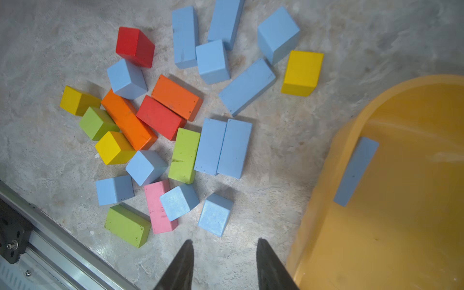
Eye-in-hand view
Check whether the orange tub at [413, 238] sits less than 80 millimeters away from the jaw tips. no
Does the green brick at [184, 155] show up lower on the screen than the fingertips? No.
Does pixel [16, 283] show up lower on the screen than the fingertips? Yes.
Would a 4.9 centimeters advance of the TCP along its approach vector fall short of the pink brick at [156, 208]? yes
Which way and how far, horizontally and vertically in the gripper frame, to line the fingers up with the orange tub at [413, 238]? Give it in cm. To center the orange tub at [413, 238] on the tool axis, the gripper moves 18 centimeters to the right and 5 centimeters down.
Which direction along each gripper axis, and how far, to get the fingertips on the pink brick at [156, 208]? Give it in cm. You'd move 9 centimeters to the left, 7 centimeters down and 10 centimeters forward.
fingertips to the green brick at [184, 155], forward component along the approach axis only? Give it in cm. The green brick at [184, 155]: 12 centimeters.
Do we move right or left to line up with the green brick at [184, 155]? Pretty sure it's left.
